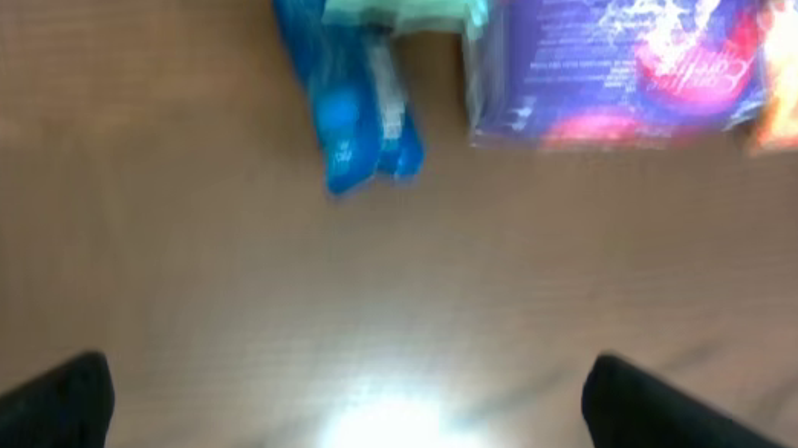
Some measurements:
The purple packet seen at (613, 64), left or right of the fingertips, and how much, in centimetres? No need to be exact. Right: 12 cm
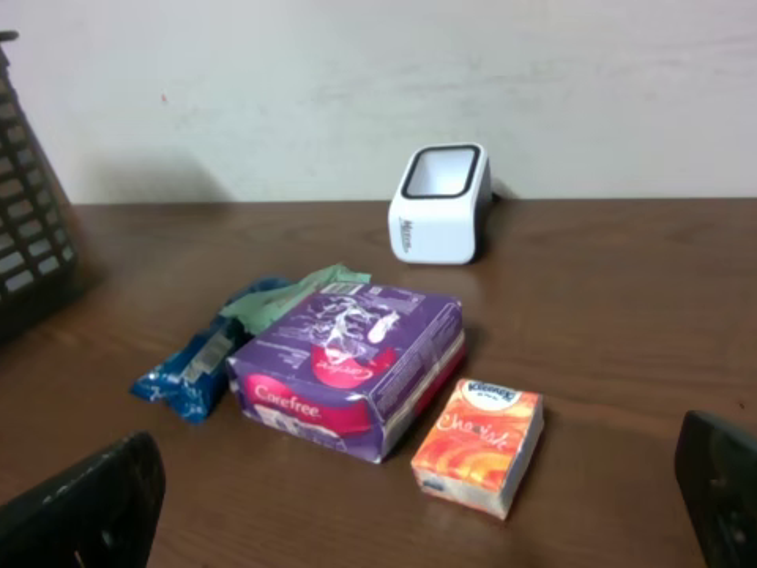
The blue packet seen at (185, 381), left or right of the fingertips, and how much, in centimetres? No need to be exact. Left: 16 cm
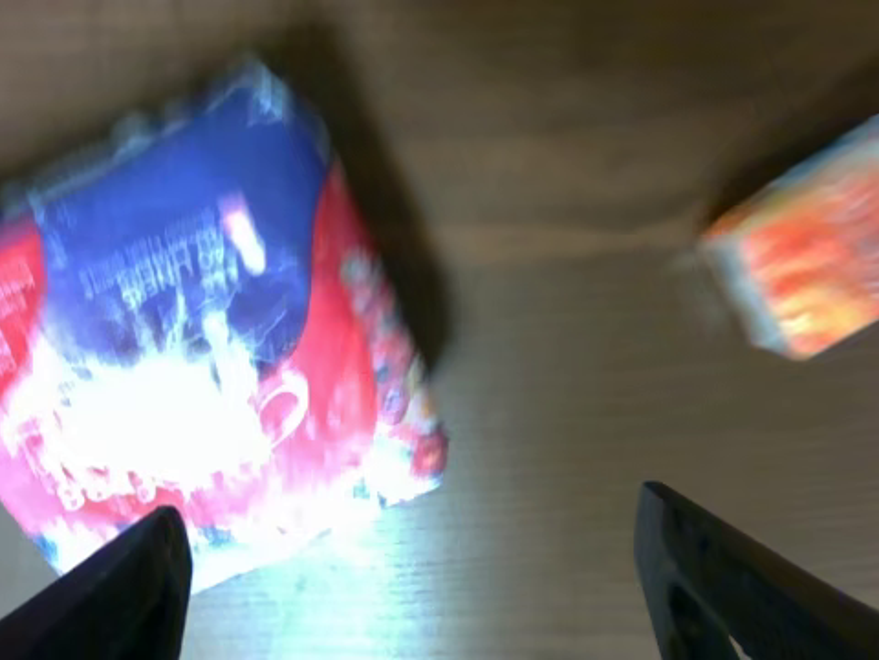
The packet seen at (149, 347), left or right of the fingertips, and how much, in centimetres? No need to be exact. Left: 7 cm
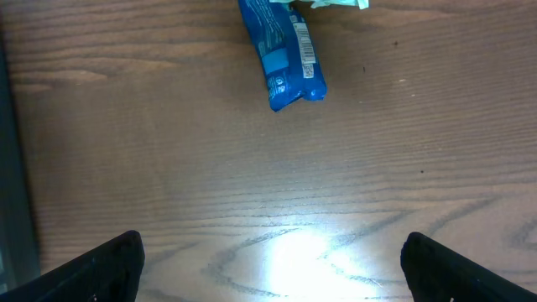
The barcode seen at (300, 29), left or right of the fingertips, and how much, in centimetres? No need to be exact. Right: 3 cm
